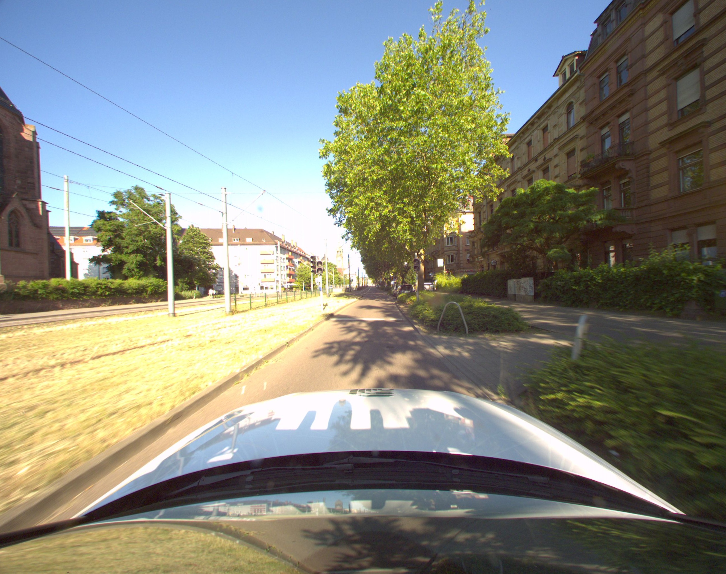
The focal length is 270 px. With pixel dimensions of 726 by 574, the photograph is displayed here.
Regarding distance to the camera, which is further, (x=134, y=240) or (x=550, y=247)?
(x=134, y=240)

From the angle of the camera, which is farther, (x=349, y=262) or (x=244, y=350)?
(x=349, y=262)

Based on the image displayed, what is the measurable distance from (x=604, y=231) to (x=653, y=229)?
9.83ft

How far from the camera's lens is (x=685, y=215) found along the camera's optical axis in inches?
535

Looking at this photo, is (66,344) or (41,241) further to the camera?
(41,241)

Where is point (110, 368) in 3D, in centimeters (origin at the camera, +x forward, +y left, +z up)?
(518, 491, -157)

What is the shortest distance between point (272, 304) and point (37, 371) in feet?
56.1

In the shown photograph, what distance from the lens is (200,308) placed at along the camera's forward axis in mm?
21507

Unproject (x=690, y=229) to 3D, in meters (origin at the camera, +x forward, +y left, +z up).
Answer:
(13.45, -15.94, 2.74)

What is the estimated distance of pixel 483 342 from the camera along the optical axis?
6.72 metres

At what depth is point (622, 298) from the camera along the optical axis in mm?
10597

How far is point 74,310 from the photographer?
78.9 ft

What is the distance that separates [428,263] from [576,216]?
205 feet

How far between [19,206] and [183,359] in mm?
40313

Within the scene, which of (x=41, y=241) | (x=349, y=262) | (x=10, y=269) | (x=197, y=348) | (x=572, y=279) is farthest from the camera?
(x=349, y=262)

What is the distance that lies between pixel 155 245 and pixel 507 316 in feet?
177

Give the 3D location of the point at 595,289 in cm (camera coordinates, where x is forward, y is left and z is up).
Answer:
(1155, -967, -16)

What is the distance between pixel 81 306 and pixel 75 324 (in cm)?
2120

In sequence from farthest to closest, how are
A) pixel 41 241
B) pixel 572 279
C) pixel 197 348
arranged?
1. pixel 41 241
2. pixel 572 279
3. pixel 197 348

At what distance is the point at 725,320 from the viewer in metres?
7.64

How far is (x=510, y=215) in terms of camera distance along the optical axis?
1494 cm

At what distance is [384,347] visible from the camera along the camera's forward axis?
6.63m

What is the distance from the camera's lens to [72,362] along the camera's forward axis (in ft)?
19.1
